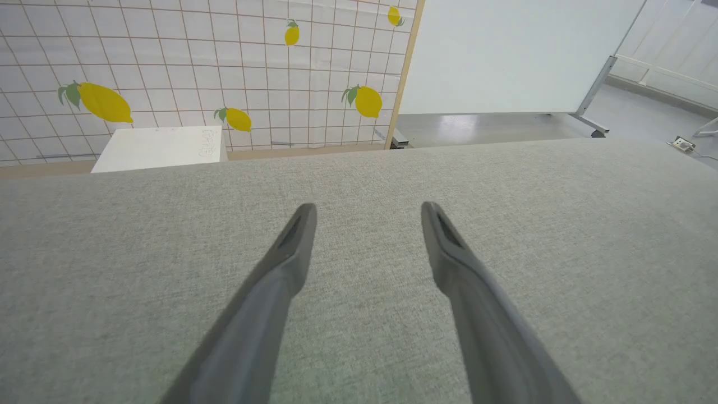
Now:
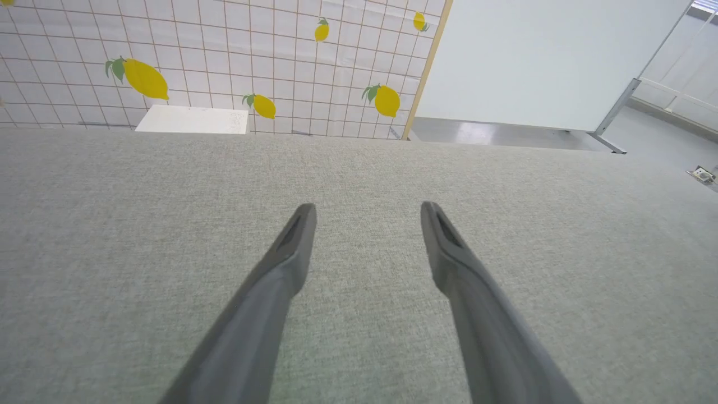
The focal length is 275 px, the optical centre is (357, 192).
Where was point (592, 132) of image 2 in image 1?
[574, 113]
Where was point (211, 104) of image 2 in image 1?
[180, 123]
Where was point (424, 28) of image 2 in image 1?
[399, 22]
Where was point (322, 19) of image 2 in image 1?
[291, 21]
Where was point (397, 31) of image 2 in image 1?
[372, 27]
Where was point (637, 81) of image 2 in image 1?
[613, 58]
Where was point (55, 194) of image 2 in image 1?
out of view
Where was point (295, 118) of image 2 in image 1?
[273, 128]
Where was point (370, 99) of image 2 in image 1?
[350, 101]
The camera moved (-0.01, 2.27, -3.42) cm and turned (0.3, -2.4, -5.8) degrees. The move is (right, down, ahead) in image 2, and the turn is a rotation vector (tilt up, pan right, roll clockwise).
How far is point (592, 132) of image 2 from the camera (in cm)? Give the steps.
Match in image 1: (574, 113)
Lens distortion: small
With the camera's turn undone = (574, 113) rotated by (-0.3, 2.4, 5.8) degrees = (600, 135)
Shift in x = 600 - 592 = 8 px, too small to triangulate
Depth by eye ≈ 134.6 cm
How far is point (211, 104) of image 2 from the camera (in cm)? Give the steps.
Match in image 1: (180, 123)
Lens distortion: small
With the camera's turn undone = (180, 123) rotated by (-0.3, 2.4, 5.8) degrees = (204, 110)
Shift in x = 204 - 211 = -7 px, too small to triangulate
Depth by eye ≈ 68.0 cm
